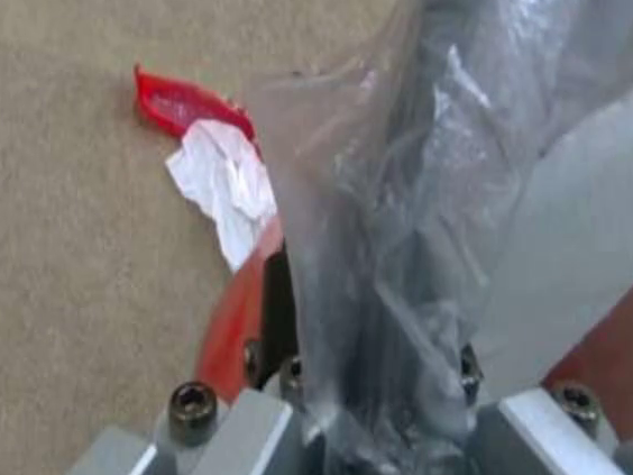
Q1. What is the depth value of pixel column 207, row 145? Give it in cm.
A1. 49.3 cm

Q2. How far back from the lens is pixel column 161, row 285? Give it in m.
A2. 0.436 m

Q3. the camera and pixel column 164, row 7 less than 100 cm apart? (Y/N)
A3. Y

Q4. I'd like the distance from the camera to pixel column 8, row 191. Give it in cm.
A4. 39.7 cm

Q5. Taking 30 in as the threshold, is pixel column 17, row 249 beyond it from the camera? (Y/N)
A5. N

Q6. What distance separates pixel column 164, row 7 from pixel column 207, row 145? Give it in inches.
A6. 5.3 in

